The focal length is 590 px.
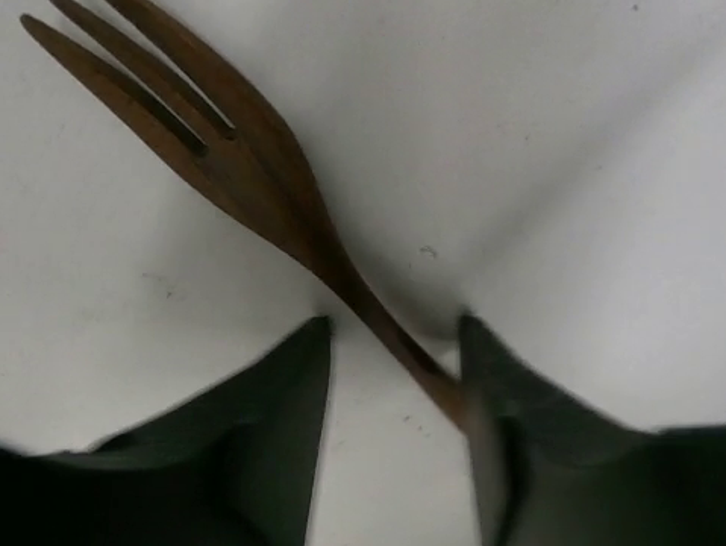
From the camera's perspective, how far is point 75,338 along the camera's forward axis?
0.158 meters

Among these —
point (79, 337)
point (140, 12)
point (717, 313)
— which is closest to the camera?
point (140, 12)

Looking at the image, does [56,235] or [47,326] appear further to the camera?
[47,326]

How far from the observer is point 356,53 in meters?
0.100

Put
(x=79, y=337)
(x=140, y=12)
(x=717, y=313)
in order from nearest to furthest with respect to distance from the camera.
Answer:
(x=140, y=12) → (x=717, y=313) → (x=79, y=337)

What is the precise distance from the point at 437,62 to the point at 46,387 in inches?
5.61

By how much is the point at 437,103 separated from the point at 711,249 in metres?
0.070

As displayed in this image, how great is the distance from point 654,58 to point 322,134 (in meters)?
0.060

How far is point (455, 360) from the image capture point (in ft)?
0.501

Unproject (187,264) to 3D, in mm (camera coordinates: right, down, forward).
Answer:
(-39, -2, 137)

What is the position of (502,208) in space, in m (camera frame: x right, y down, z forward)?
(0.029, -0.013, 0.119)

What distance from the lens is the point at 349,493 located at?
0.684 feet

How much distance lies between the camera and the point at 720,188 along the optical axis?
0.112 metres

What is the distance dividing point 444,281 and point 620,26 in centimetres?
6.4

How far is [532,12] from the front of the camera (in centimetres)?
9.2

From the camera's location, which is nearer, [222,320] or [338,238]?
[338,238]

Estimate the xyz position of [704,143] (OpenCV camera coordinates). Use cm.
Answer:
(6.4, -2.4, 10.5)

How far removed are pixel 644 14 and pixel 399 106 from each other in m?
0.043

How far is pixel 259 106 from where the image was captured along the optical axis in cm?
10.4

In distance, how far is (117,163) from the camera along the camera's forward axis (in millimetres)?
119

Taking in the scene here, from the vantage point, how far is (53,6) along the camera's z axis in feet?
0.323

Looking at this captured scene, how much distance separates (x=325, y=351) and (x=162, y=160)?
0.054 meters

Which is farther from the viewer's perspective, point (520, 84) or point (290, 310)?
point (290, 310)
